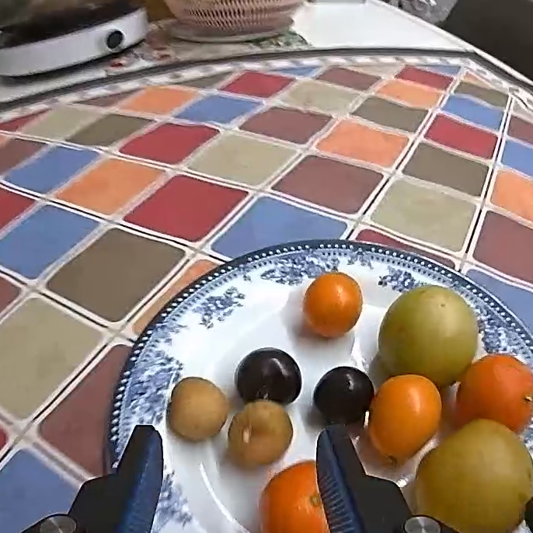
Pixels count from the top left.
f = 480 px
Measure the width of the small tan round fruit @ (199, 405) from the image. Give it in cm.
2.5

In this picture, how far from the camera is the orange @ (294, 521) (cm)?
15.4

